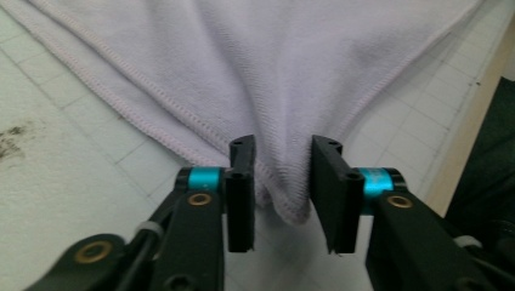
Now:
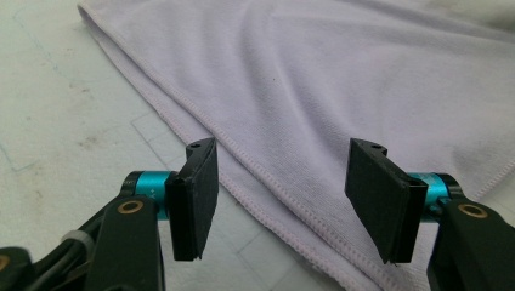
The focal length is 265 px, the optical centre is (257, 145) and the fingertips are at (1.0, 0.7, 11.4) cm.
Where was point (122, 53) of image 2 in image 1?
out of view
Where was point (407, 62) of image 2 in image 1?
out of view
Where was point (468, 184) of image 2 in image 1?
[366, 79]
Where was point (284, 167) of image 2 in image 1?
[169, 74]
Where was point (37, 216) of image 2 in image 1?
out of view
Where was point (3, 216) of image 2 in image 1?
out of view
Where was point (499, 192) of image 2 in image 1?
[398, 87]
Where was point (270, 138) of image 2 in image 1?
[158, 49]
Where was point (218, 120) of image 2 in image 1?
[101, 35]
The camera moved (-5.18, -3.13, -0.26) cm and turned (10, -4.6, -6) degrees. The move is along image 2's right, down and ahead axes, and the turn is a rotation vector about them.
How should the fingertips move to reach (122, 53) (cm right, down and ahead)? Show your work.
Match in image 1: out of view, so can't triangulate
Depth ≈ 23.7 cm
Right of the camera ≈ -12.2 cm
Down from the camera ≈ -8.4 cm
Offset = (right, down, depth) − fingertips = (-12.2, -8.4, 23.7) − (1.0, 0.7, 11.4) = (-13.2, -9.1, 12.3) cm
Is that point where the fingertips would close? no
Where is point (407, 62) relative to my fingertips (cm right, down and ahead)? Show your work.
Match in image 1: out of view, so can't triangulate
Depth ≈ 25.6 cm
Right of the camera ≈ 14.6 cm
Down from the camera ≈ -8.2 cm
Offset = (right, down, depth) − fingertips = (14.6, -8.2, 25.6) − (1.0, 0.7, 11.4) = (13.6, -8.9, 14.2) cm
Is that point where the fingertips would close? no
